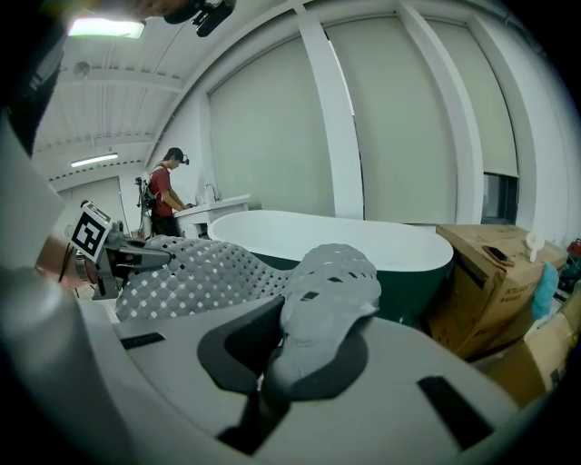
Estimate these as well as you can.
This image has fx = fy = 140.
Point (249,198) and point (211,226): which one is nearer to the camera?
Point (211,226) is nearer the lens.
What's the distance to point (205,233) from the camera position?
1.24 meters, roughly.
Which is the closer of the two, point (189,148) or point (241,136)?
Point (241,136), by the look of it.
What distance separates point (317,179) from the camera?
About 1.13 meters.
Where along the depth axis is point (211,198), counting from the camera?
1.68 meters from the camera.
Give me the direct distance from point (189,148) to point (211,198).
Looks like 0.96 meters.
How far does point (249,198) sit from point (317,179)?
~0.69 meters
